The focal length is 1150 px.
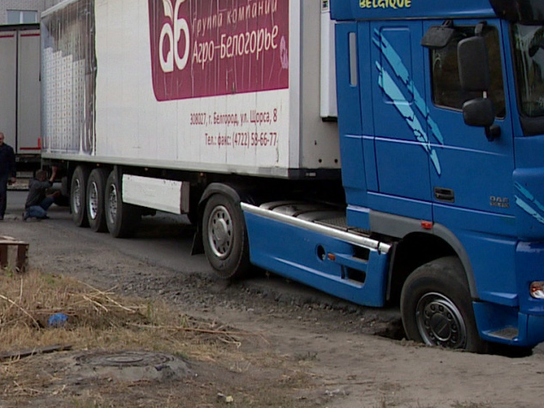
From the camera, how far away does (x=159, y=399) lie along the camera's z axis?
6515 mm

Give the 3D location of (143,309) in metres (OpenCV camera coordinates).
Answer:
(-1.02, 0.84, 9.13)

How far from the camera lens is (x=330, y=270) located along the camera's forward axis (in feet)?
33.2

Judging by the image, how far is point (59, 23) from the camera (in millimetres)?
19316

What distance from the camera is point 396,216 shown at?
9025 mm

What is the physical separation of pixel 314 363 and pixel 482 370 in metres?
1.18

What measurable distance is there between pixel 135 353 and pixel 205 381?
0.63m

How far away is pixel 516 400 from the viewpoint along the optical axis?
673 centimetres

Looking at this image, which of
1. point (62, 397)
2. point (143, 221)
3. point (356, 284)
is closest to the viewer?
point (62, 397)

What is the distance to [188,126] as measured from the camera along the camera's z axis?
13.2 meters

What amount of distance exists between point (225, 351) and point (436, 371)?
1580mm

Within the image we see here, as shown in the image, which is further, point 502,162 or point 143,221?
point 143,221

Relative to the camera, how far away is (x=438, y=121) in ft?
27.8

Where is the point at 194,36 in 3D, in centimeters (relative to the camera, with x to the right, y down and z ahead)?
(-86, -187, 1292)

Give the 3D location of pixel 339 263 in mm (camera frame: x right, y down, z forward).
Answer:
(582, 517, 9932)

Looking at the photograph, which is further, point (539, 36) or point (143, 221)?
point (143, 221)

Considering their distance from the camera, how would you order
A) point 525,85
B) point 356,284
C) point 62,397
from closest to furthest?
point 62,397 → point 525,85 → point 356,284

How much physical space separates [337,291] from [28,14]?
46321 millimetres

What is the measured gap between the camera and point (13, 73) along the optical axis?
21567 mm

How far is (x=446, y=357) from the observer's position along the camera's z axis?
26.3ft

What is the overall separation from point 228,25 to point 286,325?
3477 mm

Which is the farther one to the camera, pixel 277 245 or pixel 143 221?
pixel 143 221

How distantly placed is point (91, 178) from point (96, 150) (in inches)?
47.2
